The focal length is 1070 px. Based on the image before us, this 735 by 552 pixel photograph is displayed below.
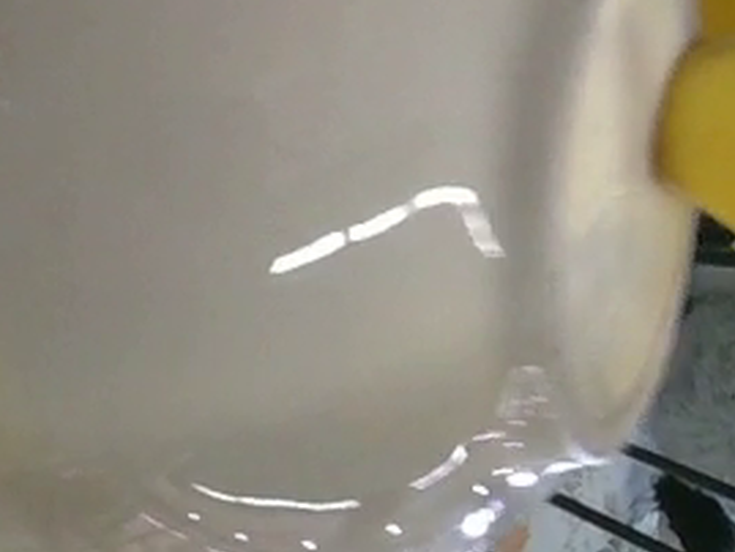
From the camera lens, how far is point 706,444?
35.9cm

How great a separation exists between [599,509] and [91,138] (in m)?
0.321

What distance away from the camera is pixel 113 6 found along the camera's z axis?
0.250 feet

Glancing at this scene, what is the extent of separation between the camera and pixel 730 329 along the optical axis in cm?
34.8

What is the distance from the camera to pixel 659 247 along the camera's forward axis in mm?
112

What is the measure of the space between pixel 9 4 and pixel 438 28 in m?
0.032

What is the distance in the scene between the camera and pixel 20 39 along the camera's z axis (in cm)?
7.6

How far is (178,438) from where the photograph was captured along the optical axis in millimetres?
82

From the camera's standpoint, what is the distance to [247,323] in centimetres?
7.7

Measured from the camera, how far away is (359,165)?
0.076 meters

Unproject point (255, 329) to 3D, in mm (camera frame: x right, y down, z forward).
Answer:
(-8, 4, 78)

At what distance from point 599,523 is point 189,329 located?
27.8cm

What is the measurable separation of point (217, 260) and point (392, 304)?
13mm

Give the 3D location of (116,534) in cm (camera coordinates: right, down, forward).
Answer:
(-2.0, 2.1, 8.5)

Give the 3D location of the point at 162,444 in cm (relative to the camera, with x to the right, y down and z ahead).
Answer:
(-1.6, 1.3, 8.2)

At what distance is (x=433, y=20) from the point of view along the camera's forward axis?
78 millimetres
